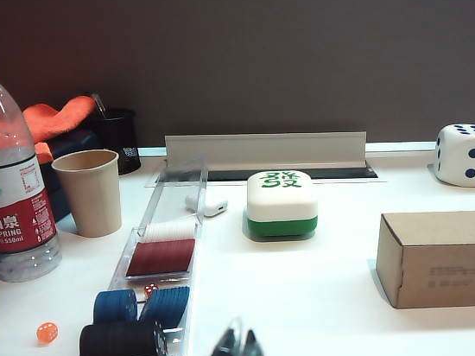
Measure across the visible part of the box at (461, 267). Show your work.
Physical size: about 8.7 cm
Opposite edges: (460, 212), (463, 305)
Size in the image = sqrt((463 - 460)^2 + (305 - 212)^2) = 93 px
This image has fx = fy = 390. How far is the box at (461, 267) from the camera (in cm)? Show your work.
Distance from the camera = focal length * physical size / size in the image = 390 * 8.7 / 93 = 36.5 cm
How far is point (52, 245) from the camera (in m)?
0.415
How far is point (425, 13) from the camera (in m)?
0.662
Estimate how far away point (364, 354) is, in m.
0.312
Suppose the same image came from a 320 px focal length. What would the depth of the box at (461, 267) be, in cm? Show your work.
Distance from the camera = focal length * physical size / size in the image = 320 * 8.7 / 93 = 29.9 cm
